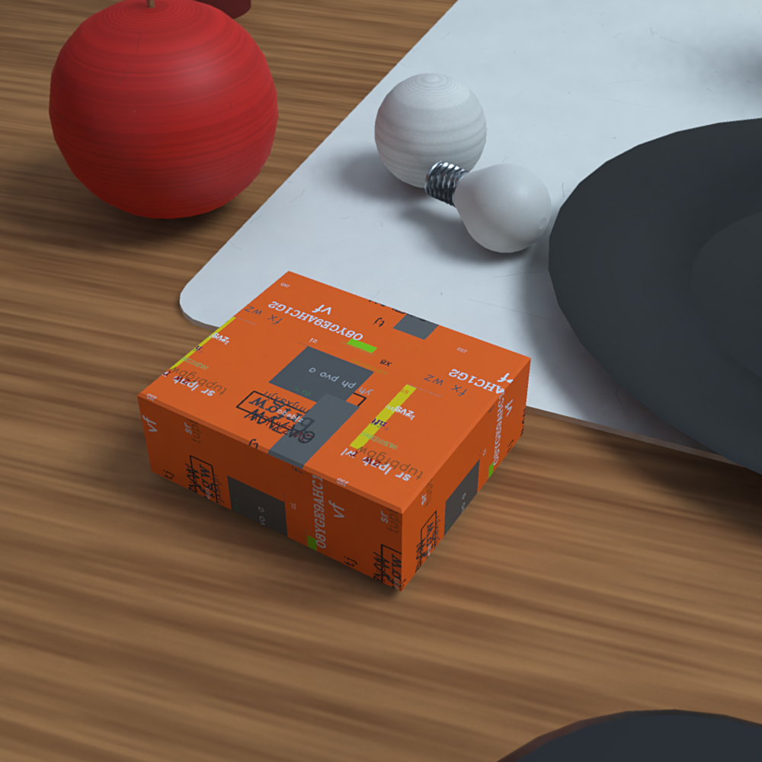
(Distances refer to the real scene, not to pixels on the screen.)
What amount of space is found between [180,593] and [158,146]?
16.0cm

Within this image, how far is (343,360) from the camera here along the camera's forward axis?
11.76 inches

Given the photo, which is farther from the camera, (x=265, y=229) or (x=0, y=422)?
(x=265, y=229)

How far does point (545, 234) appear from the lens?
1.320 feet

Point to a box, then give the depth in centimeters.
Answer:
(338, 423), 27.9 centimeters

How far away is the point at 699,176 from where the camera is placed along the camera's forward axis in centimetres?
41.2

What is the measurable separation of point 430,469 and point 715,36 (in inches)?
14.48

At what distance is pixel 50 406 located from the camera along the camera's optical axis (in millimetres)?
333

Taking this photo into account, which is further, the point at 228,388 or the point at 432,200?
the point at 432,200

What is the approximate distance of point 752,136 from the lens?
43.1cm

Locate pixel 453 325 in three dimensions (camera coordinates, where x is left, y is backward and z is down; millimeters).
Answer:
(-24, -360, -18)

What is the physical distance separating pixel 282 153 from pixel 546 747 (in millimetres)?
366

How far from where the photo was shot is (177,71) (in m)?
0.361

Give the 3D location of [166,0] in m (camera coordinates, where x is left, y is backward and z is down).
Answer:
(0.074, -0.381, -0.132)

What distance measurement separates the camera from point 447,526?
0.943ft

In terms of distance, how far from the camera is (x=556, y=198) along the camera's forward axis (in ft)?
1.384

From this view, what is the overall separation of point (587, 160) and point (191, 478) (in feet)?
0.759

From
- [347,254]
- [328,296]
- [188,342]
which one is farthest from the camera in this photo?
[347,254]
